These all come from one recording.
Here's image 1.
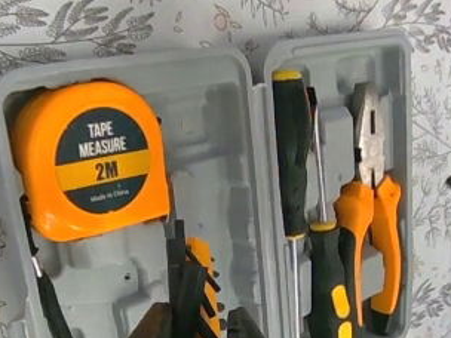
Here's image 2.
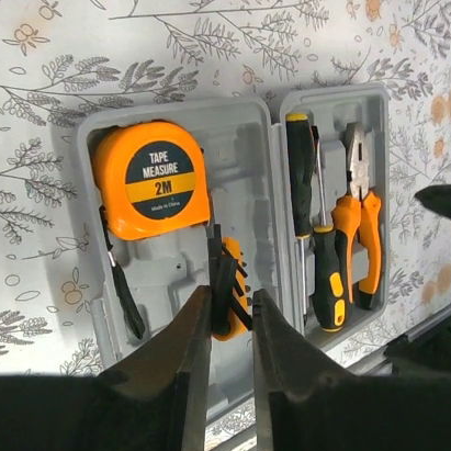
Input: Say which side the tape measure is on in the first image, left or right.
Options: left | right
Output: left
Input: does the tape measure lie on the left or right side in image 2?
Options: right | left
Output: left
